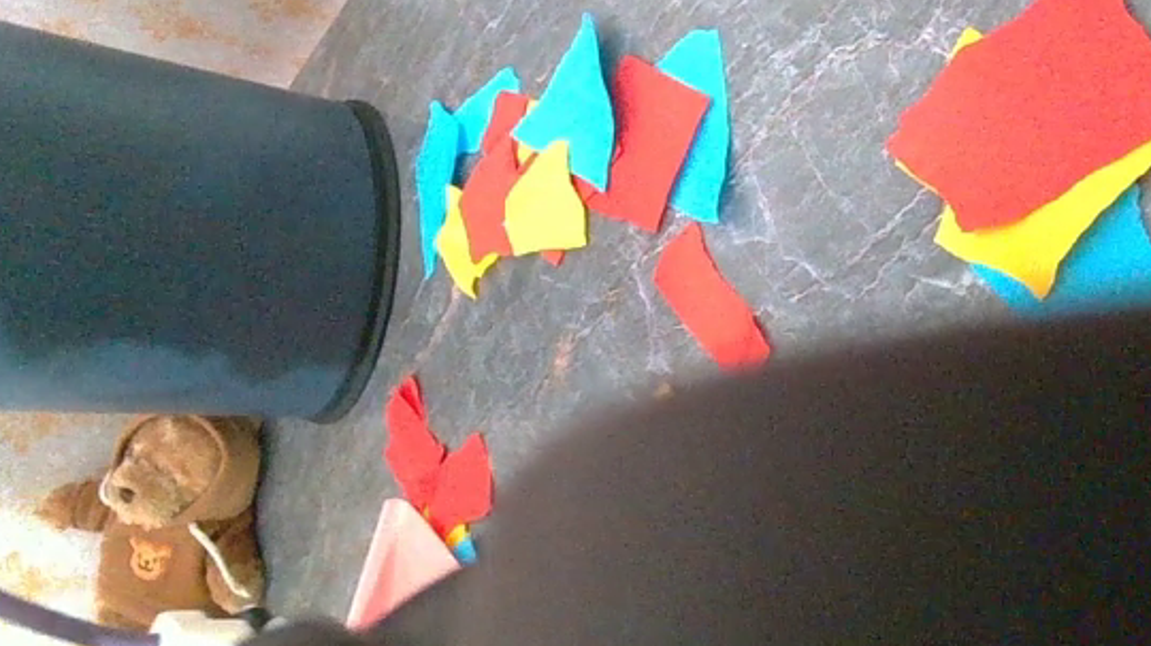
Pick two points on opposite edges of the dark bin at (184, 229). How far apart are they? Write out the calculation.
Physical size ≈ 20.4 cm
Edges: (173, 411), (185, 68)
Size in pixels = √((185 - 173)² + (411 - 68)²) = 343 px
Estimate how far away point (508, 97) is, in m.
0.428
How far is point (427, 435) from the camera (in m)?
0.469
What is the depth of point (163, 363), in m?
0.466
